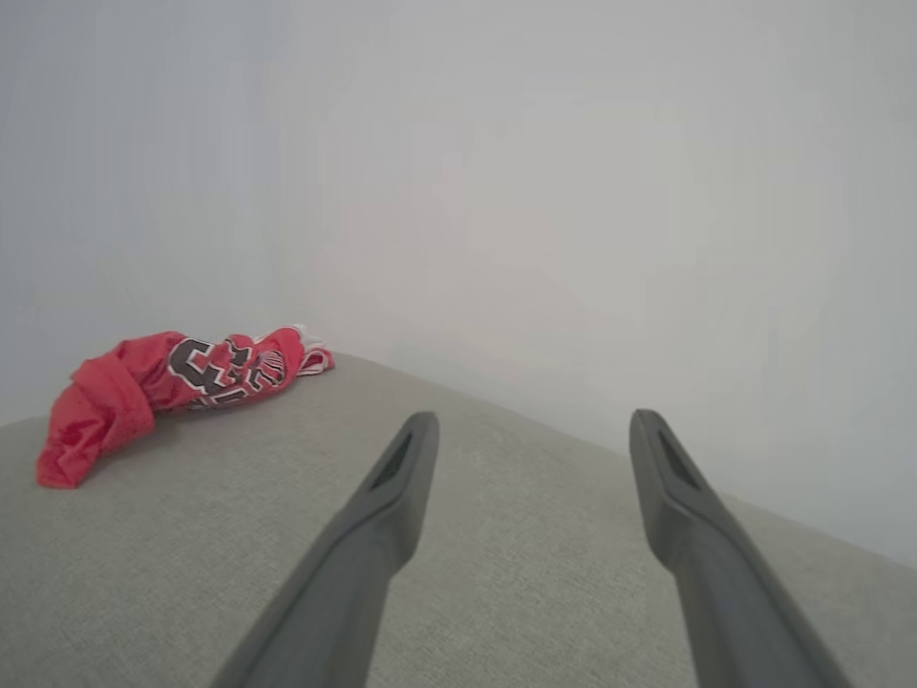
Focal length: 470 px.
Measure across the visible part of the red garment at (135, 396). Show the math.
Real size: about 25.7 cm
Endpoints: (48, 438), (286, 326)
Size in the image = sqrt((286 - 48)^2 + (438 - 326)^2) = 263 px
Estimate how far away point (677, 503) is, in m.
0.079
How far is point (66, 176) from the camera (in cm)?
70.1
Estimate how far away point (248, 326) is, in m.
1.002
